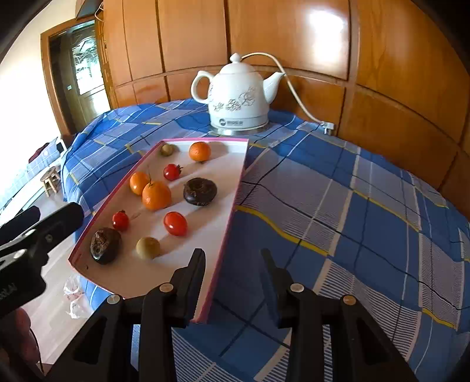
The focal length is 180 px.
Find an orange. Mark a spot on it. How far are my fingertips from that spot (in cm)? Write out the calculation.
Where the fingertips would meet: pixel (233, 254), depth ~ 12.9 cm
Orange: pixel (199, 150), depth ~ 30.1 cm
Ahead = object depth - fingertip depth = 30.1 - 12.9 = 17.2 cm
Right of the fingertips ~ -5.6 cm
Down from the fingertips ~ -13.1 cm
Total distance = sqrt(ahead**2 + right**2 + down**2) = sqrt(17.2**2 + (-5.6)**2 + (-13.1)**2) = 22.3 cm
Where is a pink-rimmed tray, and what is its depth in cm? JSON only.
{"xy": [129, 276], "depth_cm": 17.1}
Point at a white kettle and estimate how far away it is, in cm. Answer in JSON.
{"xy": [238, 98], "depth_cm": 33.9}
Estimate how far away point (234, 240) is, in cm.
20.3
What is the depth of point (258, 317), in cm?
14.1
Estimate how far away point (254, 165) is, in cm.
30.1
